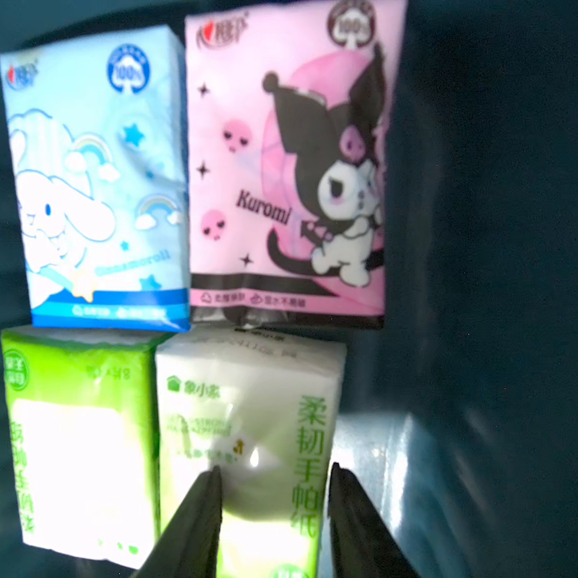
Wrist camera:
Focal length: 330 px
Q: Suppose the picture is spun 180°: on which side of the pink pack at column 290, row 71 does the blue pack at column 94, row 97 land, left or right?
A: Right
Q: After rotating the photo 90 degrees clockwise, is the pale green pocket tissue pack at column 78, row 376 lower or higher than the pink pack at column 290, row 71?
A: Higher
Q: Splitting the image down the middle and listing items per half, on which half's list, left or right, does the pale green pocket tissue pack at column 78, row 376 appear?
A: Left
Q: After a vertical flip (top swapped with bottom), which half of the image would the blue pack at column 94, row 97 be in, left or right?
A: Left
